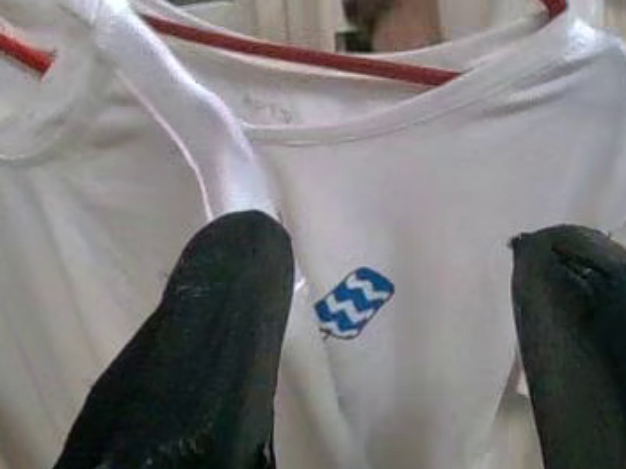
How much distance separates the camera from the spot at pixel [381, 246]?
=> approximately 0.347 m
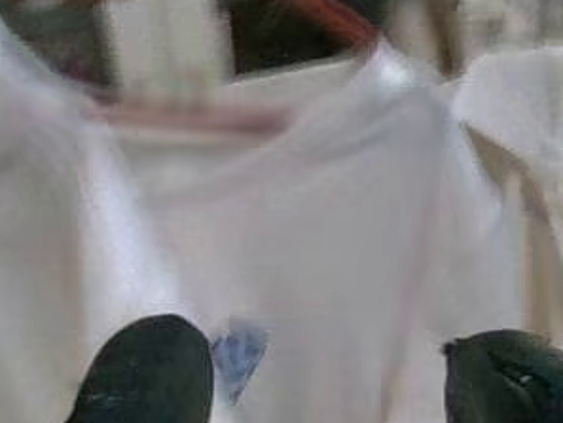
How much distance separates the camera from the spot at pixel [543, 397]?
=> approximately 0.076 m
